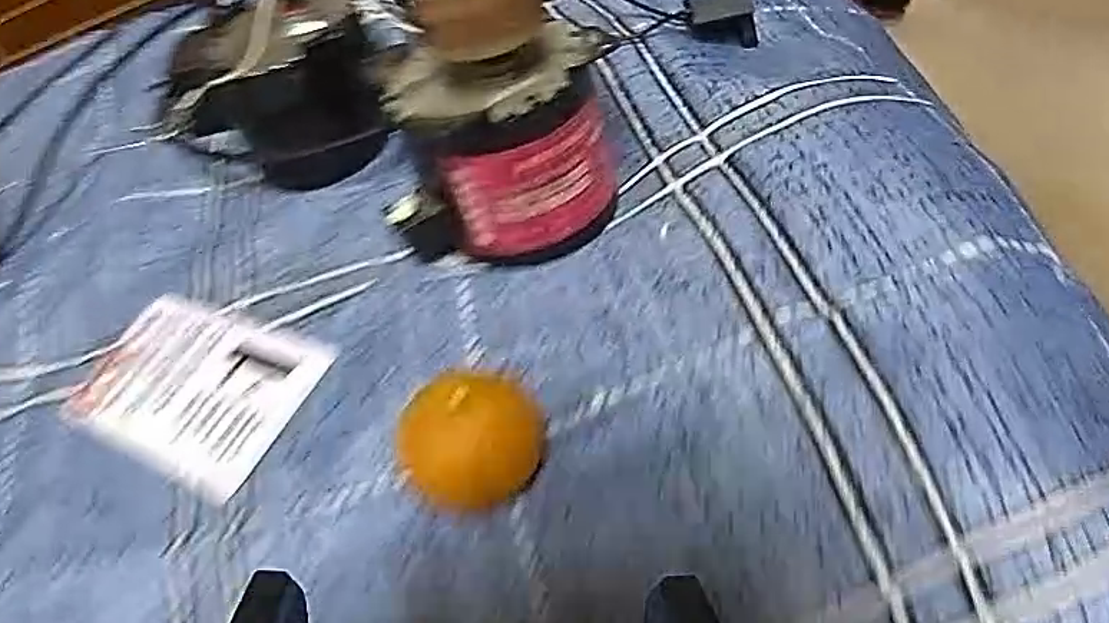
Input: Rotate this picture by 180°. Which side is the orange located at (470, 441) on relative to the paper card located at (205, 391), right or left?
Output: left
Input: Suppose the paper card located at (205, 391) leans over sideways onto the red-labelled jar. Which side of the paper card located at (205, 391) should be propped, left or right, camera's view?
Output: right
